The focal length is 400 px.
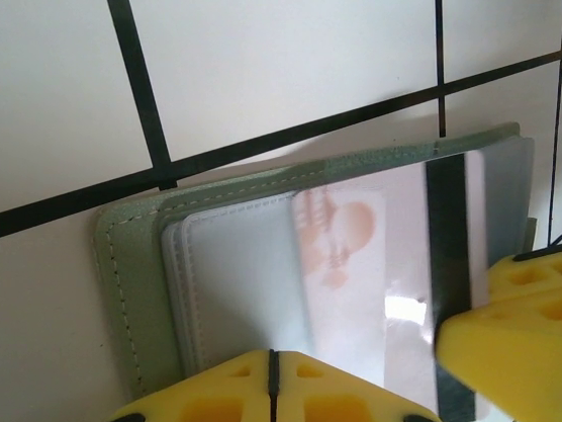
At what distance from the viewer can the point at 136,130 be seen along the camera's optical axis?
76mm

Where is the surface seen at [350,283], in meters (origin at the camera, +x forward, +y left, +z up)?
(0.100, -0.017, -0.018)

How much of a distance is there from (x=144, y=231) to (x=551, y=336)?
9.7cm

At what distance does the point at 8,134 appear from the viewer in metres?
0.063

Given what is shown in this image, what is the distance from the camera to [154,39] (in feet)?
0.248

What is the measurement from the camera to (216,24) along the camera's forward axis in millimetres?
83

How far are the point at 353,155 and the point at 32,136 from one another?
7.8 centimetres

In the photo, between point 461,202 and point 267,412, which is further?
point 461,202

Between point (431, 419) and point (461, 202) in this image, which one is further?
point (461, 202)

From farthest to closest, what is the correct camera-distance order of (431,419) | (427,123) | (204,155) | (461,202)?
(427,123), (461,202), (204,155), (431,419)

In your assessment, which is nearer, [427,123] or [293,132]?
[293,132]

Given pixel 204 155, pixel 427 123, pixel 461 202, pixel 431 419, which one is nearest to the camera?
pixel 431 419

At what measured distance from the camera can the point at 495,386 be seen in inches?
4.21

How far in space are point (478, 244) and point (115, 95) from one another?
100 mm

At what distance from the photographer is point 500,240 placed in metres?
0.140

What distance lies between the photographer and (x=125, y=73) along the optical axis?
73mm

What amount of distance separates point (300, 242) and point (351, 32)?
0.057 m

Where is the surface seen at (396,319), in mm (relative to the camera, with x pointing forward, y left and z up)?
(110, -32, -30)

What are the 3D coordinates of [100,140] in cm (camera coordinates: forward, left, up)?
(7.2, 3.3, 1.3)

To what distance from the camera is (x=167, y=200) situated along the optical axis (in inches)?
3.14

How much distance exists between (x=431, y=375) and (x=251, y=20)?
10.9 cm

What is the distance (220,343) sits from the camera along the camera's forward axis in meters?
0.086

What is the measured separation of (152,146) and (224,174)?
1.8cm
